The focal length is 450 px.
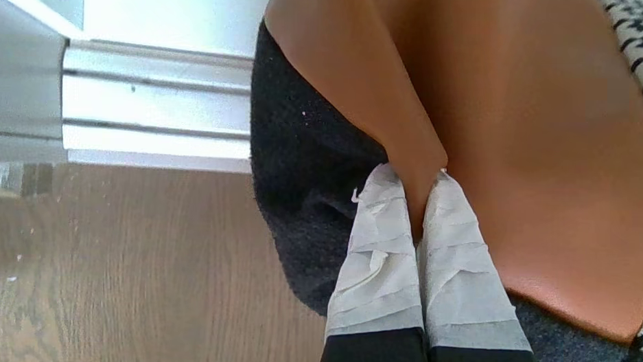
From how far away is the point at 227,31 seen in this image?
0.41m

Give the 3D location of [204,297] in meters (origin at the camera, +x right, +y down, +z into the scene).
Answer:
(-0.124, 0.126, 0.487)

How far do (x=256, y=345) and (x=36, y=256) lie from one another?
0.24 metres

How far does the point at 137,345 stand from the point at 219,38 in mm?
324

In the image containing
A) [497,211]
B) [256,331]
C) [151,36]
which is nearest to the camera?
[497,211]

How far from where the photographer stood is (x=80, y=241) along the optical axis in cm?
46.6

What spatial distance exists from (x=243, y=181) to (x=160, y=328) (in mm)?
179

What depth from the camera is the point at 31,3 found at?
0.32 meters

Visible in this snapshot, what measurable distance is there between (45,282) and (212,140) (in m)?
0.23

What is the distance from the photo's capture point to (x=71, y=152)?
0.41 meters

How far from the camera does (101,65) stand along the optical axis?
396 mm

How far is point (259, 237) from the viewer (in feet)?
1.62

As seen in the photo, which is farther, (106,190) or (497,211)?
(106,190)

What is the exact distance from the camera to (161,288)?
480mm

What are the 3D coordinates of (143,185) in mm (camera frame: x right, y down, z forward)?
(-179, 5, 472)

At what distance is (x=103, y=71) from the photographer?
396mm

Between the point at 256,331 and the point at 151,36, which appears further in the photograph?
the point at 256,331

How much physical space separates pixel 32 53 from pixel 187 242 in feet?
0.71

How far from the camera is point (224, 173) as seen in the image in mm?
483

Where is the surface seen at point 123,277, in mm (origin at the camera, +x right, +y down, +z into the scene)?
(-202, 99, 474)

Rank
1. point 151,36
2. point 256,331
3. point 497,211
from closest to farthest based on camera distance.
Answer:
point 497,211, point 151,36, point 256,331

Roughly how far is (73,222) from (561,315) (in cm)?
46.1

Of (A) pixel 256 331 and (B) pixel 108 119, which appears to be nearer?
(B) pixel 108 119
